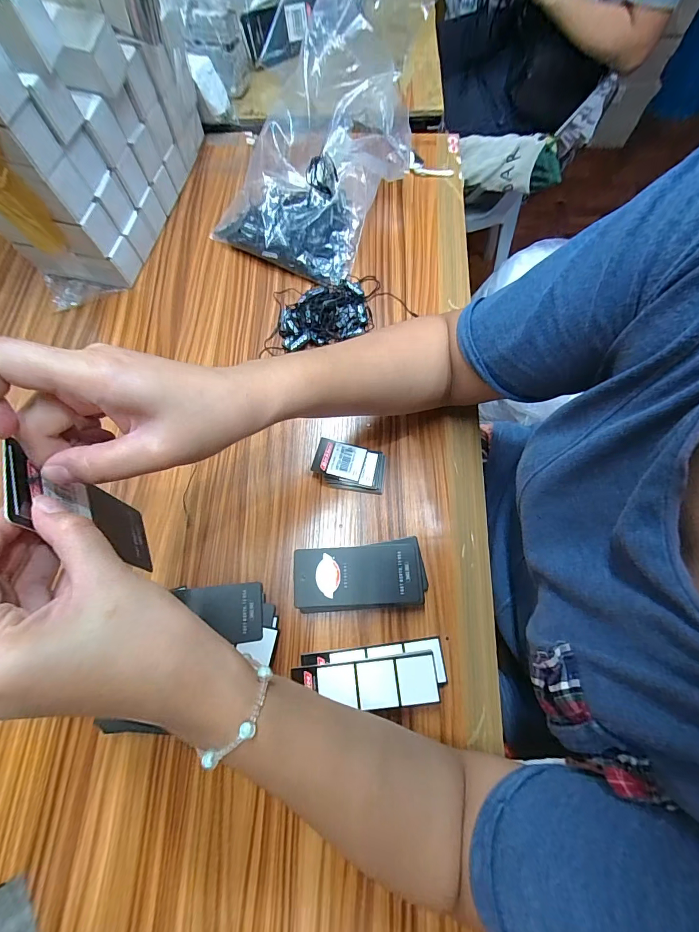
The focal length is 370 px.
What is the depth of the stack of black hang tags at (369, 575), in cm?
34.0
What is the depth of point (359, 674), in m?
0.305
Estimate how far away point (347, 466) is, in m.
0.371
